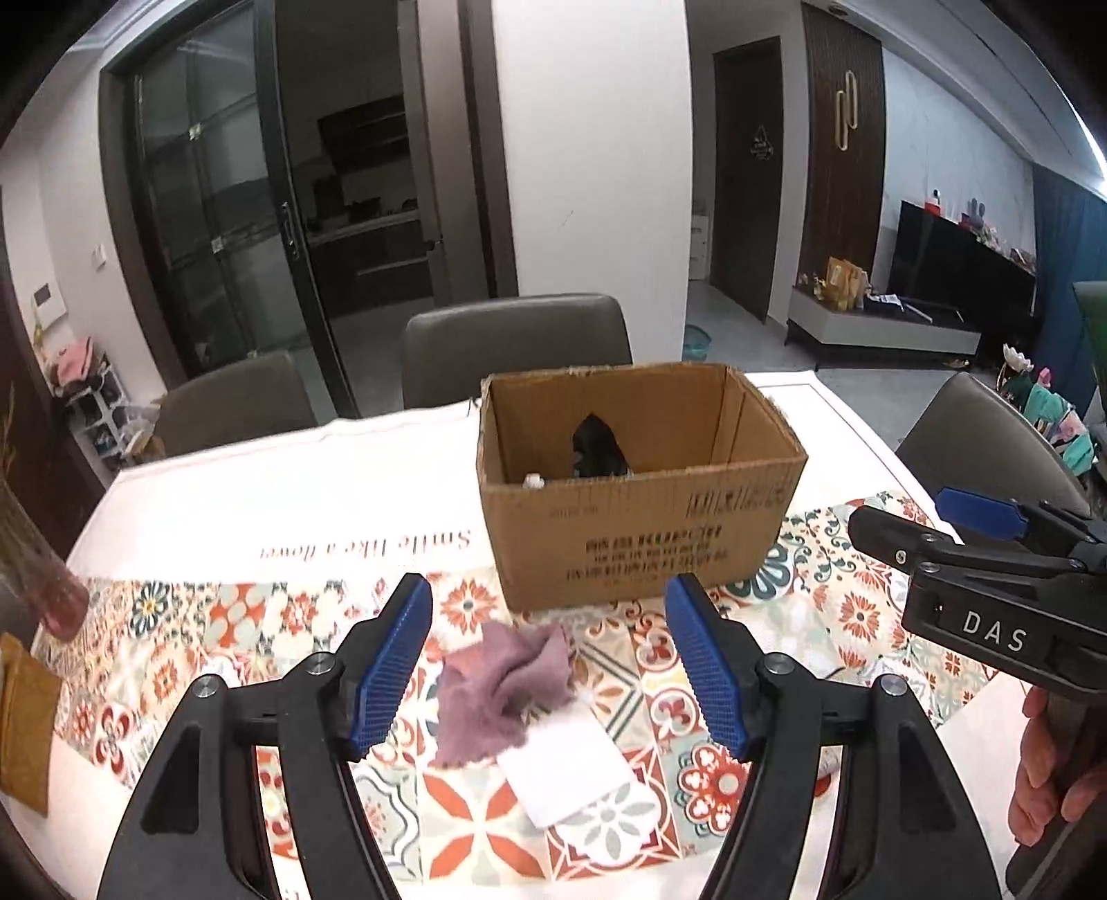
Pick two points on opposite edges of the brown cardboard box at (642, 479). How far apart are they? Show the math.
True size ≈ 20.3 cm
Opposite edges: (633, 366), (653, 595)
Size in the image = √((653 - 633)² + (595 - 366)²) = 230 px
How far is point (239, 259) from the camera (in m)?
1.12
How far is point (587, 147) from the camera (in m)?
1.00
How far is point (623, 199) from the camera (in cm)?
112.4
